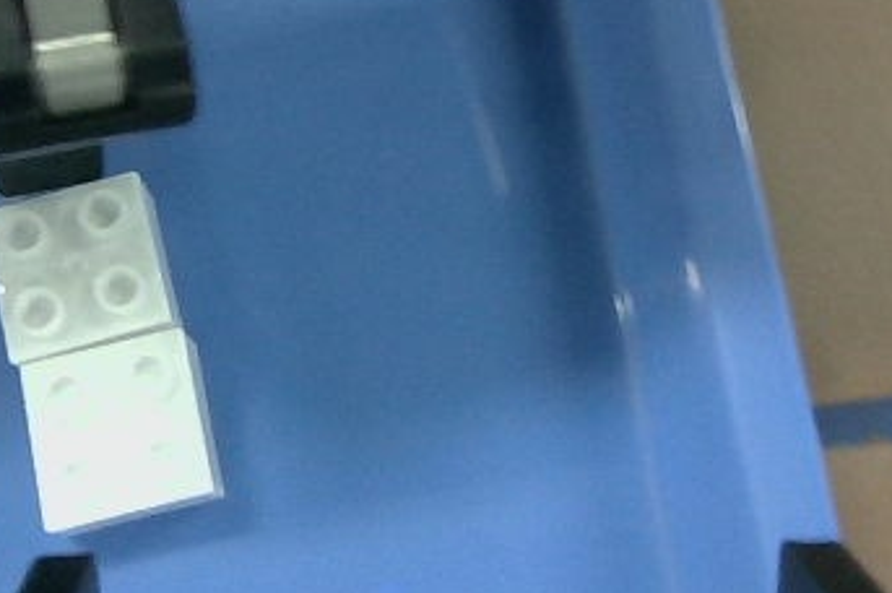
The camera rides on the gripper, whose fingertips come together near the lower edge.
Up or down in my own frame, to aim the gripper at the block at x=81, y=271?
up

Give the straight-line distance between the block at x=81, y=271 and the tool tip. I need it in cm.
10.1 cm

